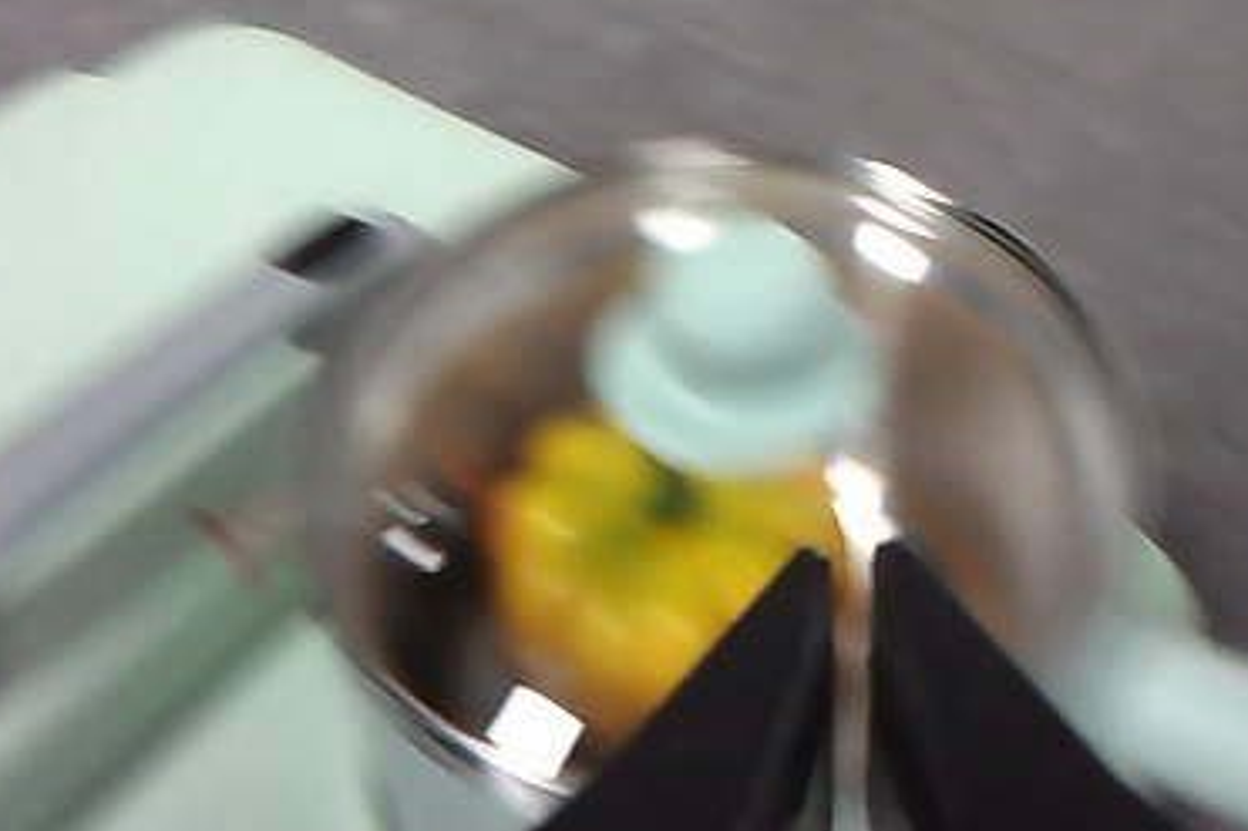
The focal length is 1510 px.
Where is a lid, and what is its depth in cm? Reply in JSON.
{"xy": [708, 358], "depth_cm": 25.5}
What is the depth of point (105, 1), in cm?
62.5
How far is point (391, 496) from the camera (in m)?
0.294
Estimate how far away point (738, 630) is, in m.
0.105
